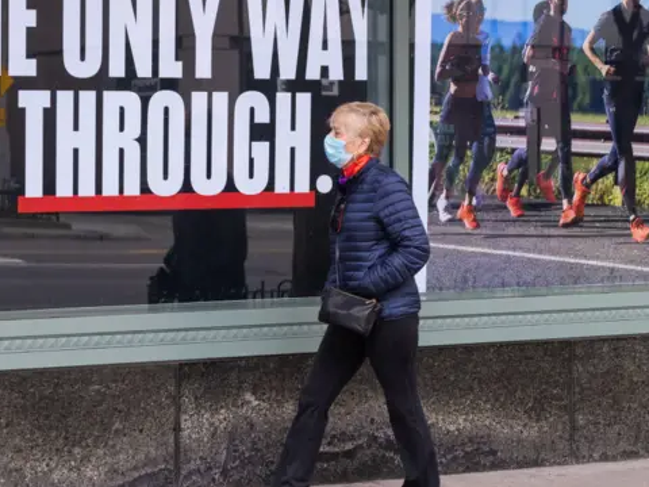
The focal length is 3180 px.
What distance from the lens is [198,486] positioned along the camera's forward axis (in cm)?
1411

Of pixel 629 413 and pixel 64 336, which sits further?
pixel 629 413

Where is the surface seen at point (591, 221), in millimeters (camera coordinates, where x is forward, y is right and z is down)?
(16072, 1347, -113)

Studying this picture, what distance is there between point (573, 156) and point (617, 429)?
1394 mm

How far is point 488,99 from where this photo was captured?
1553cm

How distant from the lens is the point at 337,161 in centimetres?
1281

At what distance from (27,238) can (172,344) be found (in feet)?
2.69

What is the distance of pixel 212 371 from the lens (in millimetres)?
14067

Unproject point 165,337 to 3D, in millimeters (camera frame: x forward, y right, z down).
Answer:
(13769, -687, 406)

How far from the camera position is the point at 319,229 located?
14696mm

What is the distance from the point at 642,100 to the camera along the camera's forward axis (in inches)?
640

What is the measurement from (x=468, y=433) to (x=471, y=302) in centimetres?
66

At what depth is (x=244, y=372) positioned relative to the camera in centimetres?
1420

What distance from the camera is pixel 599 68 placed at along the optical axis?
52.5 feet

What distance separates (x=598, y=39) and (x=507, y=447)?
214 centimetres

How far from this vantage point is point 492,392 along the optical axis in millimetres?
15201

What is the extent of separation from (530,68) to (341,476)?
237cm

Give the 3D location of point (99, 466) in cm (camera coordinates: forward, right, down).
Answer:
(1365, -97, 95)

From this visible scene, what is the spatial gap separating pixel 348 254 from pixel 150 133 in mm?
1613
